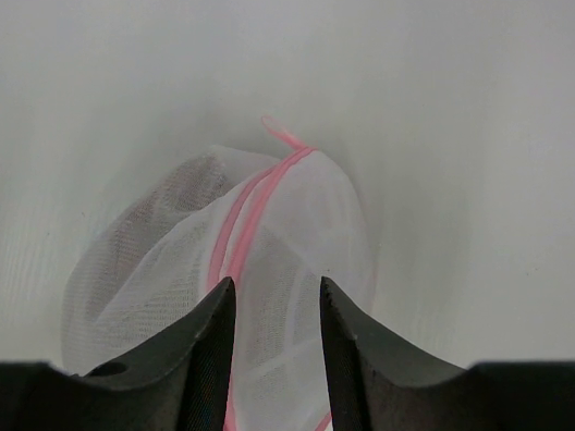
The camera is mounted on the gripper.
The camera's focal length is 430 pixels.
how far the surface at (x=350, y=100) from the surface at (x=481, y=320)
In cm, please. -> 18.2
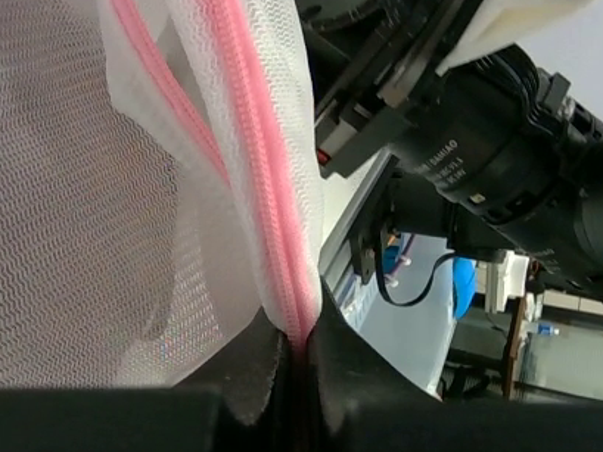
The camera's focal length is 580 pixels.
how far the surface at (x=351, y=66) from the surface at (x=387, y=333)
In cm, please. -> 51.9
